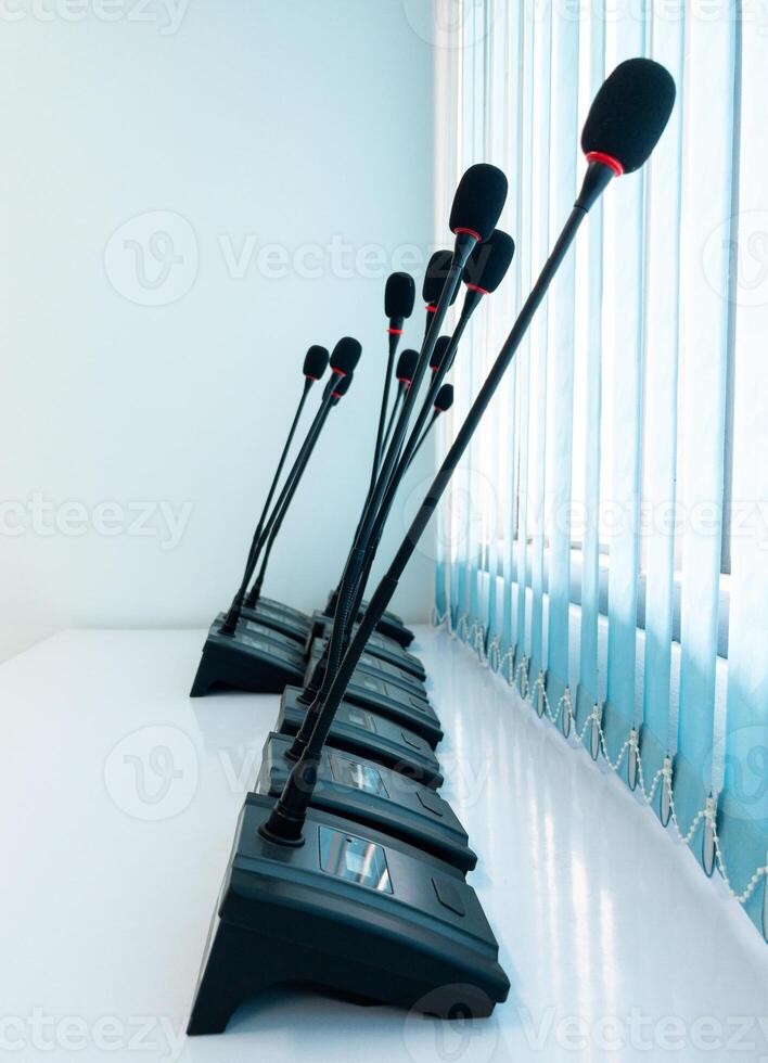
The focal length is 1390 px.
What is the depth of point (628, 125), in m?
0.586
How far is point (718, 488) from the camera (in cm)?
80.9
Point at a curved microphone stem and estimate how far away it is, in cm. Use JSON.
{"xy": [386, 587], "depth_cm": 68.0}
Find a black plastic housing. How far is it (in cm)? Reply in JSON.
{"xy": [344, 926], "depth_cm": 62.2}
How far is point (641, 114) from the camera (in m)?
0.590
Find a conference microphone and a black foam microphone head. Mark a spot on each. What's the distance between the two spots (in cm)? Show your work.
Conference microphone: at (608, 156), depth: about 59.1 cm
Black foam microphone head: at (628, 114), depth: about 58.8 cm
Difference in the image plane: about 1.9 cm
Depth difference = 59.1 - 58.8 = 0.3 cm
Distance = sqrt(difference in the image plane^2 + depth difference^2) = sqrt(1.9^2 + 0.3^2) = 1.9 cm
